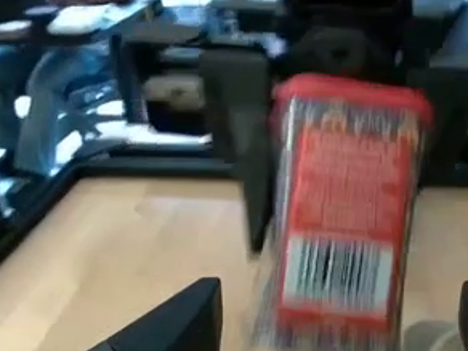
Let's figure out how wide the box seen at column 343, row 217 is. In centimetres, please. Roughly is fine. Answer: Around 4 centimetres, I'd say.
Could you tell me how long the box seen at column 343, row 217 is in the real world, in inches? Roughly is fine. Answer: About 3 inches.
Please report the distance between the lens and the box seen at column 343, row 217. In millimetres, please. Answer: Looks like 149 millimetres.
